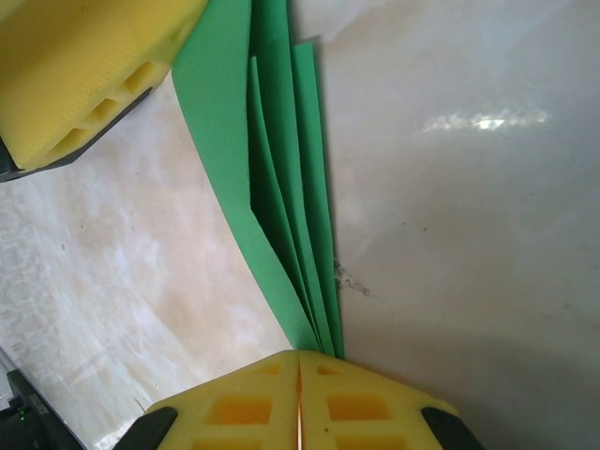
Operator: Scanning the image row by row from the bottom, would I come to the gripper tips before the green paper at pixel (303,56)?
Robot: yes
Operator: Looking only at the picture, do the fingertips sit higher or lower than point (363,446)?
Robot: higher
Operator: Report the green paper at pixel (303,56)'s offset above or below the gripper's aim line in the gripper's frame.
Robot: up: 0.072 meters
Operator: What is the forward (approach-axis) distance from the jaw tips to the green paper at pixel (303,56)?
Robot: 0.008 meters
